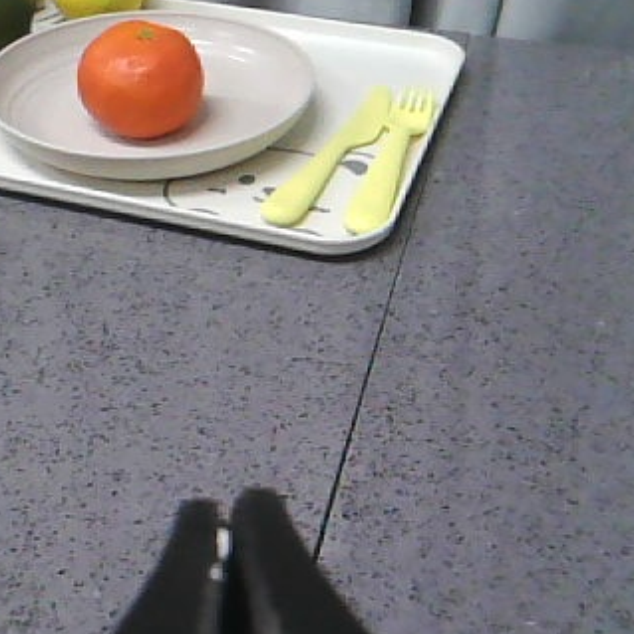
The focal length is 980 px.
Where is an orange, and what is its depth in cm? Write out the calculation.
Pixel: (142, 66)
Opposite edges: (78, 79), (203, 79)
Apparent span = 203 - 78 = 125 px
Actual span ~ 7.0 cm
Depth = focal length * actual span / apparent span = 980 * 7.0 / 125 = 54.9 cm
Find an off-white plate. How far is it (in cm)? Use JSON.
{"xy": [261, 80], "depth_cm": 62.1}
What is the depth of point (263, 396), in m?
0.405
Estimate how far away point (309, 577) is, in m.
0.092
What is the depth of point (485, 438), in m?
0.386
